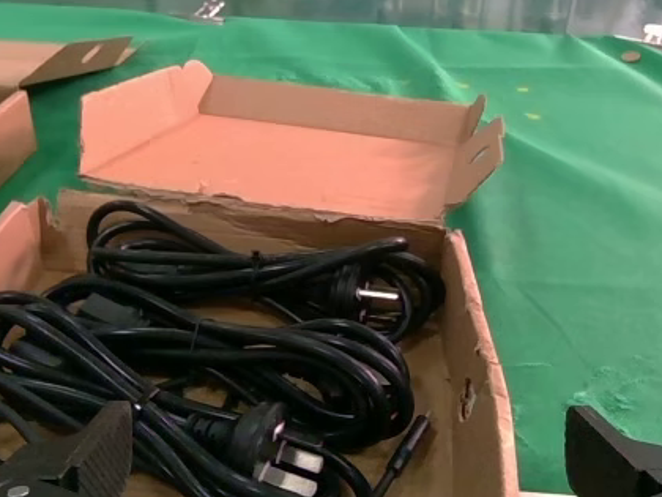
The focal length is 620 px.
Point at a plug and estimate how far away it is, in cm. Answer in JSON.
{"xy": [254, 447], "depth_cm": 23.2}
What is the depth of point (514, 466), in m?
0.20
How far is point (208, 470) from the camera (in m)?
0.23
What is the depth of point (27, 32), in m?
0.71
